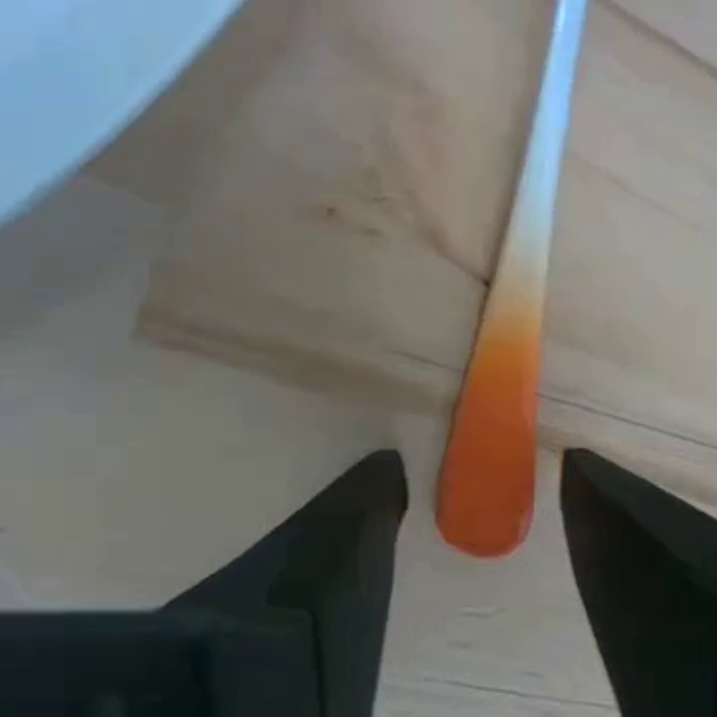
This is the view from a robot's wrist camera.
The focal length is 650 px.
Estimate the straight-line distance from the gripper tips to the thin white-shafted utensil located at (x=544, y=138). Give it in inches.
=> Something like 2.2 in.
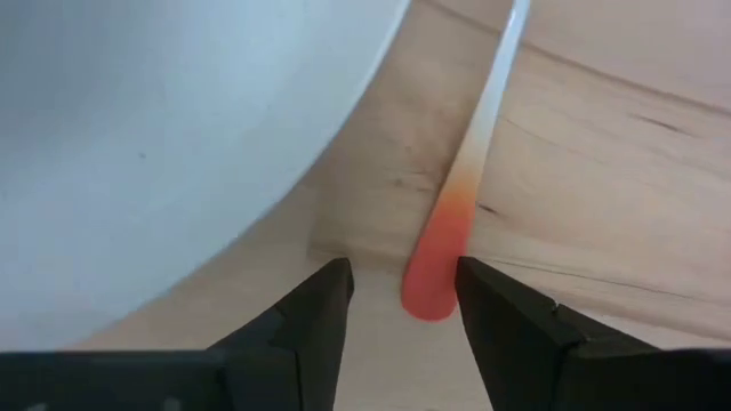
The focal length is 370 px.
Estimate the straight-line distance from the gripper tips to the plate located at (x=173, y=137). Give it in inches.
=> Something like 2.8 in.
